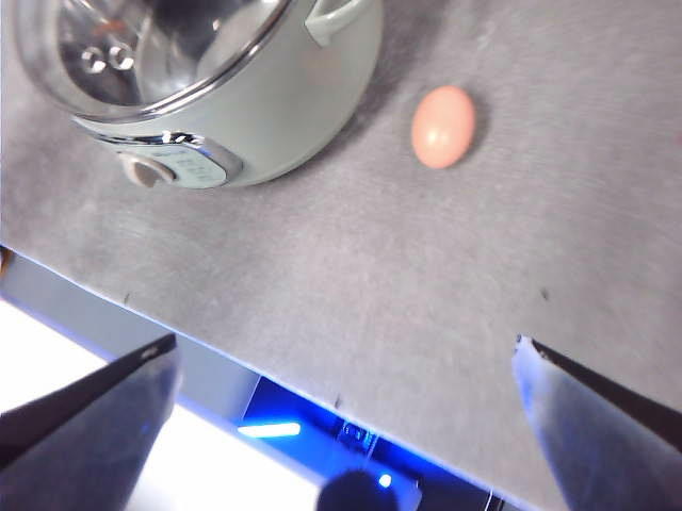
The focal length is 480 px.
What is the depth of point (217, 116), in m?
0.295
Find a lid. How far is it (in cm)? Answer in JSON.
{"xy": [114, 59], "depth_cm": 40.6}
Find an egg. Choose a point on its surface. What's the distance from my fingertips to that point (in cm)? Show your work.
Where the fingertips would meet: pixel (349, 346), depth ≈ 13.4 cm
Egg: pixel (443, 121), depth ≈ 33.2 cm
Forward = object depth - fingertip depth = 33.2 - 13.4 = 19.8 cm
Right of the fingertips ≈ 6.5 cm
Down from the fingertips ≈ -11.7 cm
Distance = √(forward² + right² + down²) = √(19.8² + 6.5² + (-11.7)²) = 23.9 cm
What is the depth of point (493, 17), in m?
0.376
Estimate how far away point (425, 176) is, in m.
0.366
